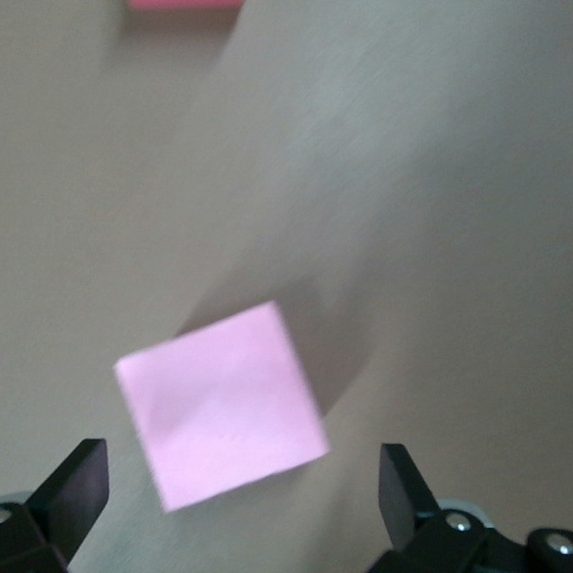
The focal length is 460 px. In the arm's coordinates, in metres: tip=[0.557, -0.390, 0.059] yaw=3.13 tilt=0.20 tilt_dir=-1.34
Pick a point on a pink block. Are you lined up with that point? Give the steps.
Pink block: pixel (223, 405)
Going straight down, the gripper lands at: (245, 462)
Offset right in the image: about -0.007 m
Offset up in the image: about 0.021 m
Image right, in the arm's axes = (cos(yaw), sin(yaw)) = (cos(3.13), sin(3.13)) = (-1.000, 0.012)
Image up, in the arm's axes = (-sin(yaw), cos(yaw)) = (-0.012, -1.000)
Move = offset right * image right + offset up * image up = -0.007 * (-1.000, 0.012) + 0.021 * (-0.012, -1.000) = (0.007, -0.021) m
New position = tip + move = (0.557, -0.390) + (0.007, -0.021) = (0.564, -0.411) m
Distance to move = sqrt(0.007^2 + (-0.021)^2) = 0.022 m
Lined up (within 0.02 m)? 0.022 >= 0.02, so no
